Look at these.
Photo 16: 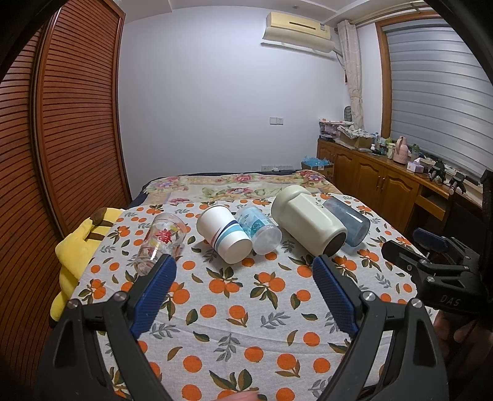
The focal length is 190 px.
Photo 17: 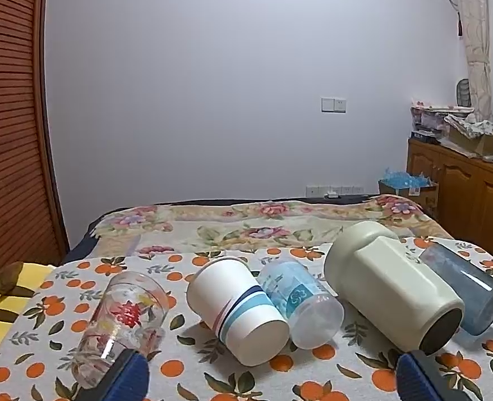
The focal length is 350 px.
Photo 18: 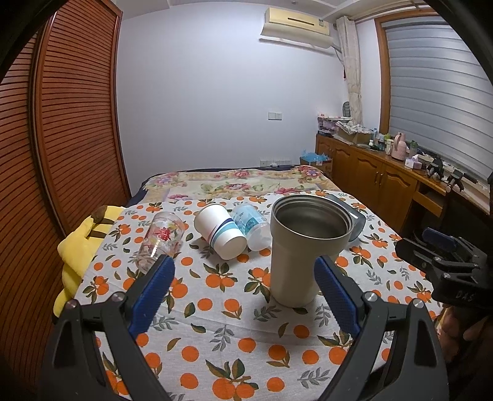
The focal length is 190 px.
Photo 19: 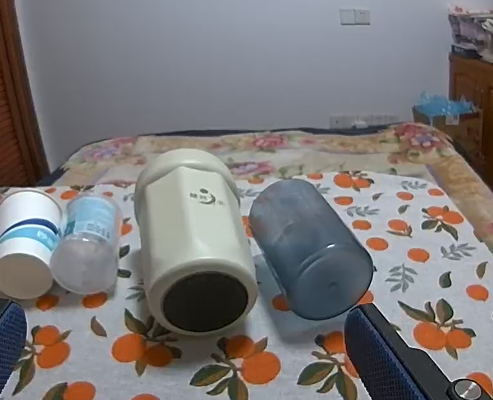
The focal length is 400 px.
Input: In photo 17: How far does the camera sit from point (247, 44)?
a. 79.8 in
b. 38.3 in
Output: a.
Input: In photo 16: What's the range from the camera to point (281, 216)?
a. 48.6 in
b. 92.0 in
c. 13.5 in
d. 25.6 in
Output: c.
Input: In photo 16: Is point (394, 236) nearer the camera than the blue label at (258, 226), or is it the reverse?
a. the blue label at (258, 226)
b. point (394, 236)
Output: a.
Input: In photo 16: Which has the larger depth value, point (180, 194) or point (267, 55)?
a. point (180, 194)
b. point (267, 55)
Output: b.
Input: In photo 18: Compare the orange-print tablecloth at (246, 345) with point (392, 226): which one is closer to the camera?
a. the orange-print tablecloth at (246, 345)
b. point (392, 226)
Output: a.
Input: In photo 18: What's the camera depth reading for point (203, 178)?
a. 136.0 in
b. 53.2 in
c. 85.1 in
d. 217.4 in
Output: b.
